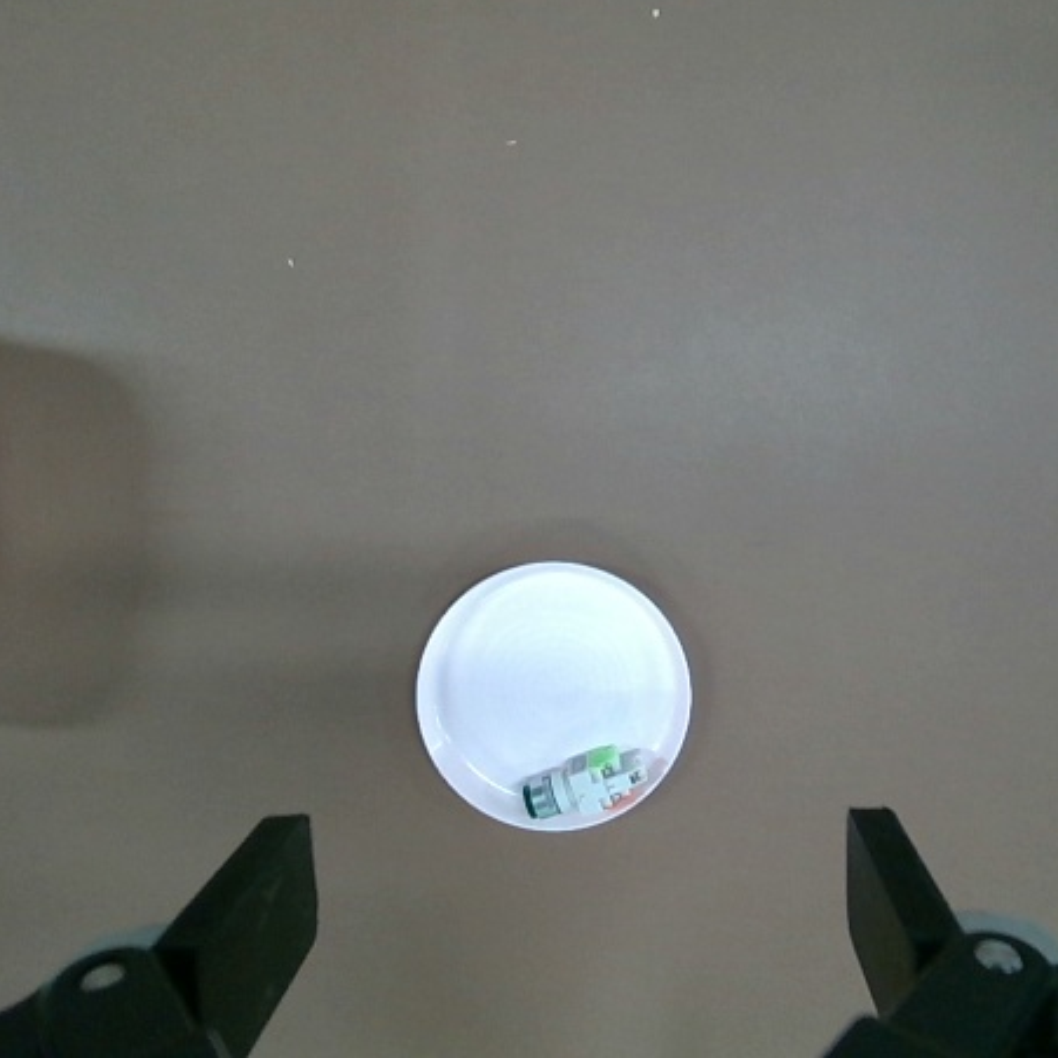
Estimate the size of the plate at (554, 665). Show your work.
Actual size ≈ 18.5 cm
Edges: (418, 696), (690, 696)
Size in the image = 690 - 418 = 272 px
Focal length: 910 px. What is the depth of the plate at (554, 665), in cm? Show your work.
Distance = focal length * actual size / size in the image = 910 * 18.5 / 272 = 61.9 cm
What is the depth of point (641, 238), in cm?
61.1
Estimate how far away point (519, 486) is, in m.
0.619
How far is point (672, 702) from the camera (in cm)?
62.5
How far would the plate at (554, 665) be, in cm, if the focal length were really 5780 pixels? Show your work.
Distance = focal length * actual size / size in the image = 5780 * 18.5 / 272 = 393.1 cm
